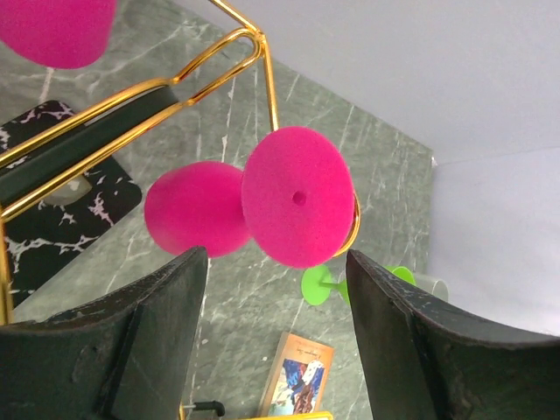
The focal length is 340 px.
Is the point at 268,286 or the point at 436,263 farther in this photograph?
the point at 436,263

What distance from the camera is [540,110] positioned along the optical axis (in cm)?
60.9

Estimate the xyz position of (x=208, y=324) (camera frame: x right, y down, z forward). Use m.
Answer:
(-0.097, 0.154, 0.471)

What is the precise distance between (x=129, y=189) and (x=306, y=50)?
34.6 cm

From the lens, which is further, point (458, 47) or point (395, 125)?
point (395, 125)

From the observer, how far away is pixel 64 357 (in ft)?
0.169

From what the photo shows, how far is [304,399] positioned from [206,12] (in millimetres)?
614

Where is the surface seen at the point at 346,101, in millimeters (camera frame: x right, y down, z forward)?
(134, -220, 677)

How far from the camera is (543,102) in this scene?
1.911 ft

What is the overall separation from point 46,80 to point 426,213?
803 millimetres

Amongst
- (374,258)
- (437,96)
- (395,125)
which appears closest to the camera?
(437,96)

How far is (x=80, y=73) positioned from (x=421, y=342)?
0.443 m

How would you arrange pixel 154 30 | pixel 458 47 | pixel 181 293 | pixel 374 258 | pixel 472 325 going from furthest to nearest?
1. pixel 374 258
2. pixel 458 47
3. pixel 154 30
4. pixel 181 293
5. pixel 472 325

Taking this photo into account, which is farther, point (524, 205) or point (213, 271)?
point (524, 205)

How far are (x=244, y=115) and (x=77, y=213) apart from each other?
0.273m

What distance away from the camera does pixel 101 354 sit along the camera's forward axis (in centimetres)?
6.3

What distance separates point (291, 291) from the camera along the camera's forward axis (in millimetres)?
568

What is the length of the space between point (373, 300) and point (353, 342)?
601 mm

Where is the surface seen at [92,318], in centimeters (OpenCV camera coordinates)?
(-3.9, 2.2, 7.2)

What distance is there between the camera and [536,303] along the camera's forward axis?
699 millimetres

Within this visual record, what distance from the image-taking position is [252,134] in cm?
53.2

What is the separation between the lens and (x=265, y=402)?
0.514m

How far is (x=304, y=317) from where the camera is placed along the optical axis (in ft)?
1.909
